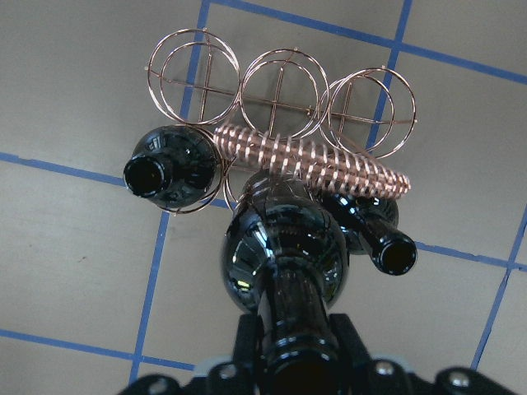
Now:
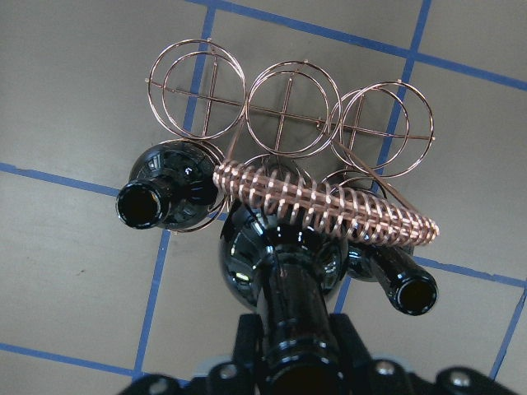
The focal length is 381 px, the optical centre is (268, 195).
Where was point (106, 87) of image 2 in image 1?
[105, 79]
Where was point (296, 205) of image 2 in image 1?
[285, 161]
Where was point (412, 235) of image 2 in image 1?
[386, 188]
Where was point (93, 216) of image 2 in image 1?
[93, 203]
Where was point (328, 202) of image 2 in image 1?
[313, 157]
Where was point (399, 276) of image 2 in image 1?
[381, 240]
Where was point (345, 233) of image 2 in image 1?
[328, 185]
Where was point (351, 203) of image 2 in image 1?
[333, 160]
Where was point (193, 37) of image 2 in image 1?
[189, 27]
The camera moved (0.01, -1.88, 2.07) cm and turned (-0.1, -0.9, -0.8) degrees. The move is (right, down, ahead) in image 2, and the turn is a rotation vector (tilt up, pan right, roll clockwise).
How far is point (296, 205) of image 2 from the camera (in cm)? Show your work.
In image 1: (285, 161)
Lens distortion: small
Corrected for the turn = (285, 161) rotated by (0.1, 0.9, 0.8) degrees = (291, 161)
Disparity in y = 161 − 205 = -44 px
Pixels from centre = 161 − 195 = -34 px
Depth = (focal length × move down − pixels from centre × move ahead) / disparity = (381 × (-1.88) − (-34) × 2.07) / (-44) = (-716.28 − (-70.38)) / (-44) = -645.9 / (-44) = 14.7 cm
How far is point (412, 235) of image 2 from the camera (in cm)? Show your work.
In image 1: (386, 188)
Lens distortion: small
Corrected for the turn = (386, 188) rotated by (0.1, 0.9, 0.8) degrees = (393, 189)
Disparity in y = 189 − 235 = -46 px
Pixels from centre = 189 − 195 = -6 px
Depth = (focal length × move down − pixels from centre × move ahead) / disparity = (381 × (-1.88) − (-6) × 2.07) / (-46) = (-716.28 − (-12.42)) / (-46) = -703.86 / (-46) = 15.3 cm
